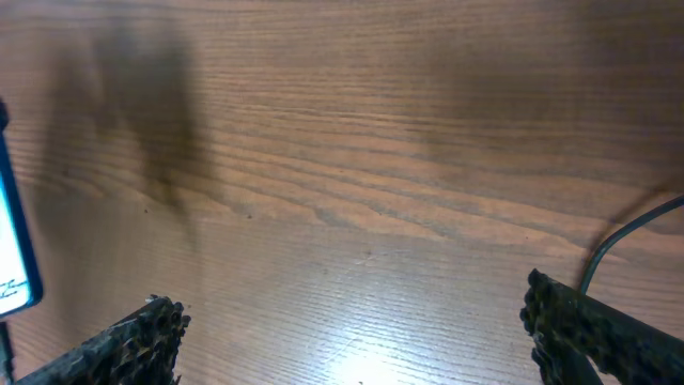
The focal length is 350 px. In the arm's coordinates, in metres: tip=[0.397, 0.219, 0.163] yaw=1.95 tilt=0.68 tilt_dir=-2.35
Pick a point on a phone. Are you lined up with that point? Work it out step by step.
Phone: at (19, 277)
Spot straight below the gripper: (412, 279)
Error right in the picture ~ -0.198 m
Error up in the picture ~ 0.003 m
Picture right, in the arm's axes = (cos(yaw), sin(yaw)) = (cos(1.95), sin(1.95)) = (-0.370, 0.929)
Picture up, in the arm's axes = (-sin(yaw), cos(yaw)) = (-0.929, -0.370)
Move = error right * picture right + error up * picture up = -0.198 * (-0.370, 0.929) + 0.003 * (-0.929, -0.370) = (0.070, -0.185) m
Target = tip + move = (0.397, 0.219) + (0.070, -0.185) = (0.467, 0.034) m
Distance to move = sqrt(0.070**2 + (-0.185)**2) = 0.198 m
Lined up (within 0.02 m)? 0.198 >= 0.02, so no
